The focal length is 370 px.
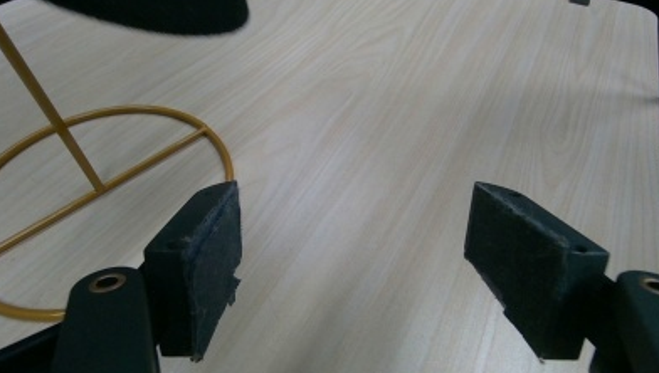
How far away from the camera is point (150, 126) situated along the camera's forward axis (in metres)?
0.265

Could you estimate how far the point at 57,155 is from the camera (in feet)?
0.800

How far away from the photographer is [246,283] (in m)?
0.197

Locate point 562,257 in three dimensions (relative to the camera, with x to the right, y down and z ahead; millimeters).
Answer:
(44, 14, 70)

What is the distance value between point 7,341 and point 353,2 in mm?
409

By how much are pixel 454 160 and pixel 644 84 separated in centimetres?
22.4

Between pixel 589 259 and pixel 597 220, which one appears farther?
pixel 597 220

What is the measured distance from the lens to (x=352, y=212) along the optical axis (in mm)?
229

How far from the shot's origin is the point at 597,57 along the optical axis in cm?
36.1

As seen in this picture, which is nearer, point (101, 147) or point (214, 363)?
point (214, 363)

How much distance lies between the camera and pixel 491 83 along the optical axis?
0.323 metres

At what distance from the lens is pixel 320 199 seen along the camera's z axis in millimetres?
234

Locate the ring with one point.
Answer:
(101, 125)

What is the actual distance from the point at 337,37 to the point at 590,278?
0.333 meters

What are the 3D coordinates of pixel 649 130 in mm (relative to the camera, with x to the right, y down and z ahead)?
(258, -45, 296)

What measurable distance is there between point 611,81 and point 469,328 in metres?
0.292

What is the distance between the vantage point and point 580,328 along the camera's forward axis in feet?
0.240

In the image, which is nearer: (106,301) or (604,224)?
(106,301)
